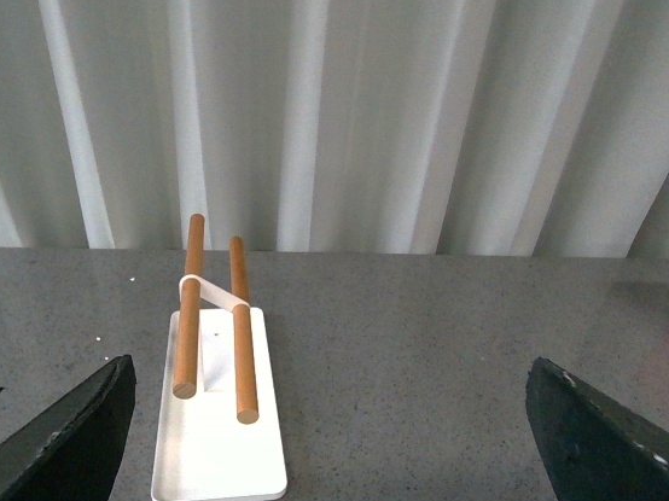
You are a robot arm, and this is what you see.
What's the approach-axis offset to the tray at pixel [221, 460] from the fingertips?
Options: 7.8 inches | 3.7 inches
7.8 inches
Compute the lateral displacement of the tray at pixel [221, 460] from the center of the fingertips.
Options: right: 2.4 inches | left: 2.4 inches
left: 2.4 inches
How far should the fingers shift up or down, in the wrist frame, to be in line with the tray at pixel [221, 460]?
Options: up: 10.7 inches | down: 10.7 inches
down: 10.7 inches
